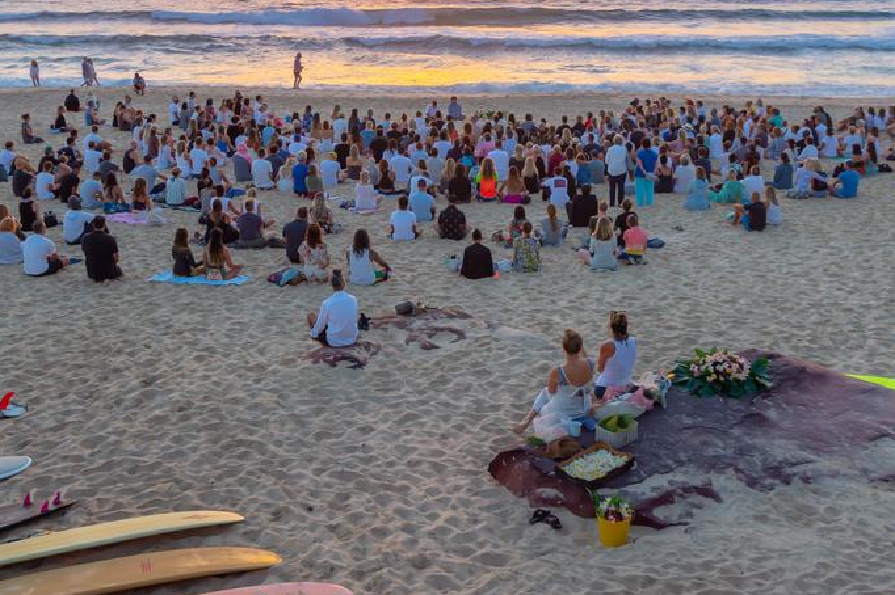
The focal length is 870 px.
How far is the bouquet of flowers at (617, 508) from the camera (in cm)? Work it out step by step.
Endpoints: (595, 506), (633, 509)
Physical size ≈ 27.1 cm
Apparent size = √((633 − 595)² + (509 − 506)²) = 38 px
Distance = focal length × physical size / apparent size = 870 × 27.1 / 38 = 620.4 cm
